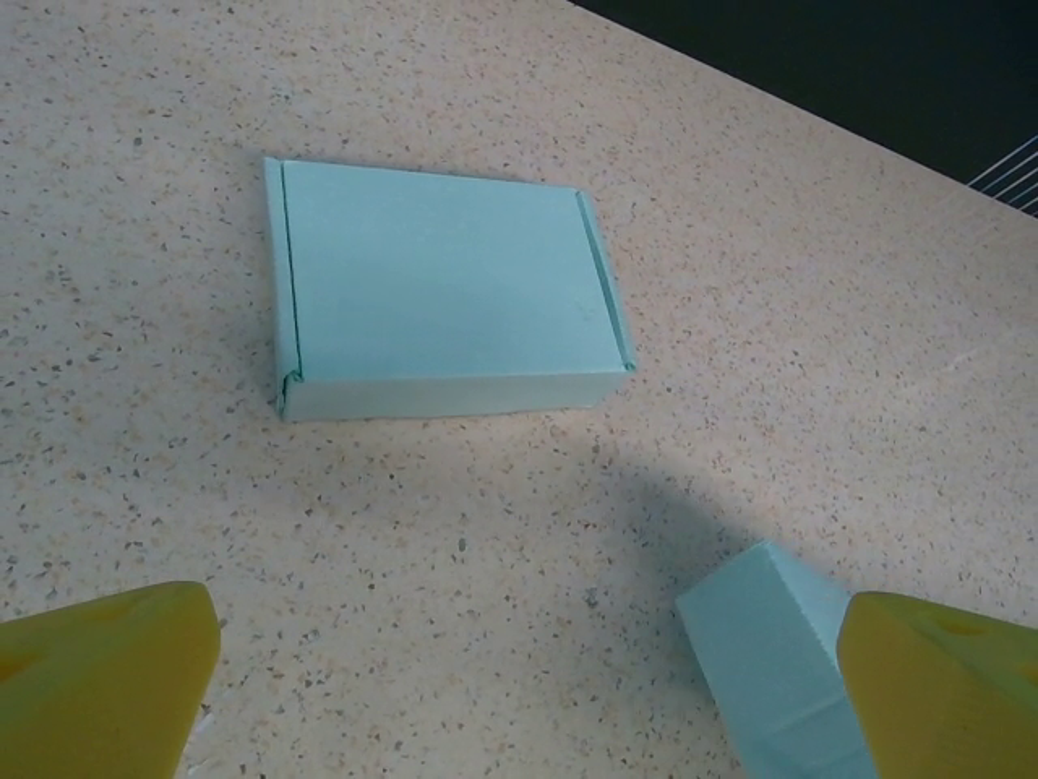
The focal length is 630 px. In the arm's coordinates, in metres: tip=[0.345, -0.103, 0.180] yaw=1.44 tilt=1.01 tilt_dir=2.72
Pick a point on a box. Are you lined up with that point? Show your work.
Box: at (438, 296)
Spot straight below the gripper: (341, 673)
Error right in the picture ≈ 0.014 m
Error up in the picture ≈ 0.142 m
Picture right, in the arm's axes = (cos(yaw), sin(yaw)) = (cos(1.44), sin(1.44)) = (0.130, 0.991)
Picture up, in the arm's axes = (-sin(yaw), cos(yaw)) = (-0.991, 0.130)
Move = error right × picture right + error up × picture up = 0.014 × (0.130, 0.991) + 0.142 × (-0.991, 0.130) = (-0.139, 0.032) m
Goal = tip + move = (0.345, -0.103) + (-0.139, 0.032) = (0.206, -0.071) m
Distance to move = √((-0.139)² + 0.032²) = 0.143 m
Lined up (within 0.02 m)? 0.143 ≥ 0.02, so no
